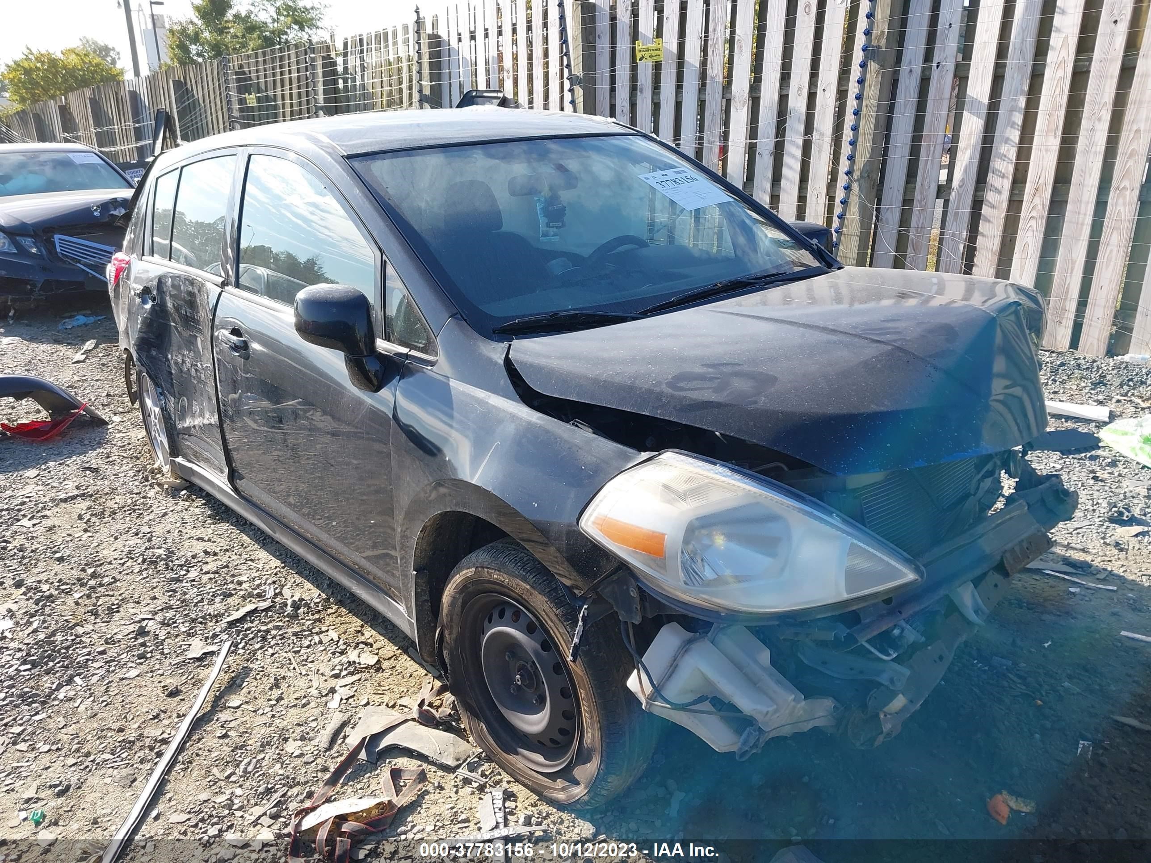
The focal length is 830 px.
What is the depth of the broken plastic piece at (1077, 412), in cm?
471.9
